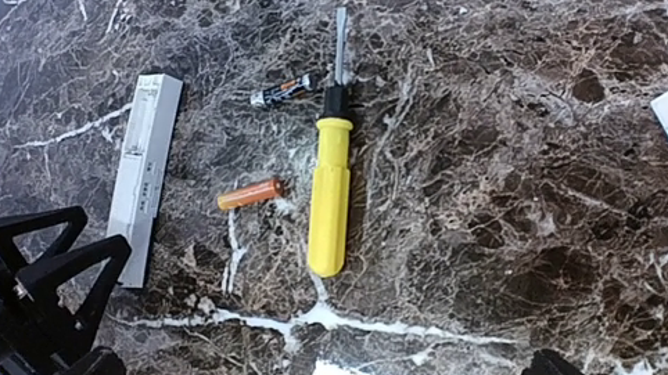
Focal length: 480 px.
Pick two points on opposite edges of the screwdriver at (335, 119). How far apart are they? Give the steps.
Real span ≈ 14.9 cm
Edges: (324, 276), (344, 7)
Apparent span = sqrt((344 - 324)^2 + (276 - 7)^2) = 270 px
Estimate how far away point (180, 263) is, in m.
0.300
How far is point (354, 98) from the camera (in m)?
0.263
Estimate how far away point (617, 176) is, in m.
0.187
